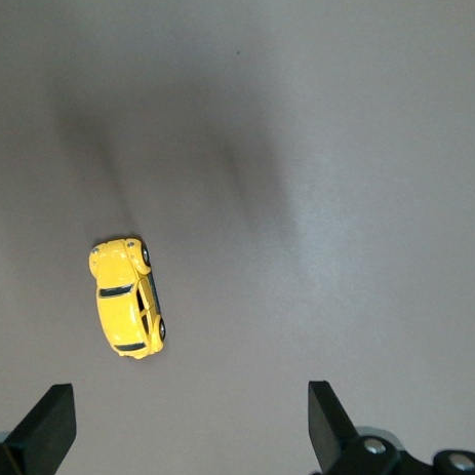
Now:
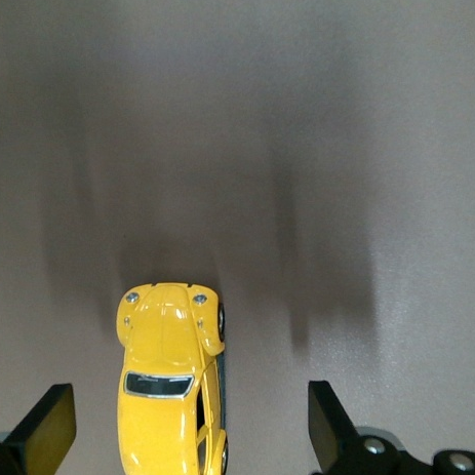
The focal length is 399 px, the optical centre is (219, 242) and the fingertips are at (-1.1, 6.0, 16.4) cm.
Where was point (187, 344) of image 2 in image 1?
[127, 269]
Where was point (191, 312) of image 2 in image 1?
[127, 252]
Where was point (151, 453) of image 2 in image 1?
[118, 324]
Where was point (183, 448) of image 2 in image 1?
[133, 319]
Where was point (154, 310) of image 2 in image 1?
[108, 255]
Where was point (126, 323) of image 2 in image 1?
[95, 265]
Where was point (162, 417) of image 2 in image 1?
[120, 306]
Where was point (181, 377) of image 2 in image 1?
[127, 285]
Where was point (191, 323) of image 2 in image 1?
[128, 258]
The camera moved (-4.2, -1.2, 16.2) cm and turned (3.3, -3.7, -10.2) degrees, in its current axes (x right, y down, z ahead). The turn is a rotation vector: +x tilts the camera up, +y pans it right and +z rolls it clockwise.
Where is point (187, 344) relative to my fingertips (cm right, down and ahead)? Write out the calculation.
Match in image 1: (127, 269)
Lens distortion: small
Without the rotation = (127, 269) rotated by (-3.3, 3.7, 10.2) degrees = (148, 277)
Disparity in y = 277 − 344 = -67 px
Pixels from centre = 277 − 242 = 35 px
Depth = (focal length × move down − pixels from centre × move ahead) / disparity = (399 × (-1.2) − 35 × 16.2) / (-67) = (-478.8 − 567) / (-67) = -1045.8 / (-67) = 15.6 cm
Right of the camera = (x − centre x) × depth / focal length = (187 − 219) × 15.6 / 399 = -1.3 cm
Down from the camera = (y − centre y) × depth / focal length = (344 − 242) × 15.6 / 399 = 4.0 cm
From the fingertips = (right, down, depth) − fingertips = (-1.3, 4.0, 15.6) − (-1.1, 6.0, 16.4) = (-0.2, -2.0, -0.8) cm
Between the fingers? no
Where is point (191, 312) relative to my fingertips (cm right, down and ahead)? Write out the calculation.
Match in image 1: (127, 252)
Lens distortion: small
Without the rotation = (127, 252) rotated by (-3.3, 3.7, 10.2) degrees = (151, 261)
Disparity in y = 261 − 312 = -51 px
Pixels from centre = 261 − 242 = 19 px
Depth = (focal length × move down − pixels from centre × move ahead) / disparity = (399 × (-1.2) − 19 × 16.2) / (-51) = (-478.8 − 307.8) / (-51) = -786.6 / (-51) = 15.4 cm
Right of the camera = (x − centre x) × depth / focal length = (191 − 219) × 15.4 / 399 = -1.1 cm
Down from the camera = (y − centre y) × depth / focal length = (312 − 242) × 15.4 / 399 = 2.7 cm
From the fingertips = (right, down, depth) − fingertips = (-1.1, 2.7, 15.4) − (-1.1, 6.0, 16.4) = (0.0, -3.3, -1.0) cm
Between the fingers? no
